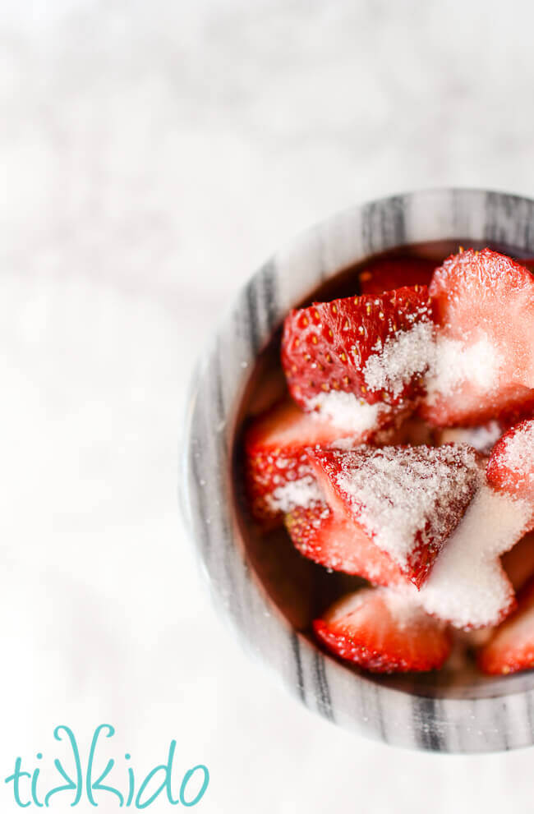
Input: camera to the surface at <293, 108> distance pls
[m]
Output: 0.291m.
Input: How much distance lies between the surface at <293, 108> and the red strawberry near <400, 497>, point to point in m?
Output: 0.118m.
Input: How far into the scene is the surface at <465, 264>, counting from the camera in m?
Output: 0.219m.
